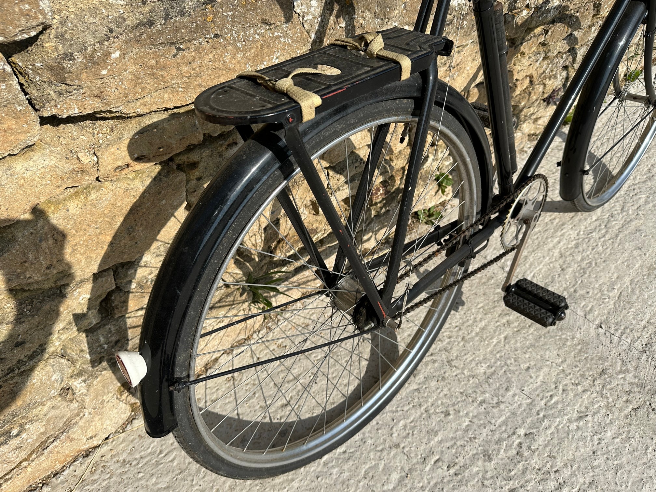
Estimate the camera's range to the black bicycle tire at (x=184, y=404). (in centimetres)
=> 95.3cm from the camera.
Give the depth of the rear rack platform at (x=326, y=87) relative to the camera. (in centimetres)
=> Roughly 85.3cm from the viewpoint.
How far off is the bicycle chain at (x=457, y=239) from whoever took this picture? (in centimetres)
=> Roughly 114.7cm.
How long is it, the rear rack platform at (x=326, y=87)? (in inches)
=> 12.4in end to end.
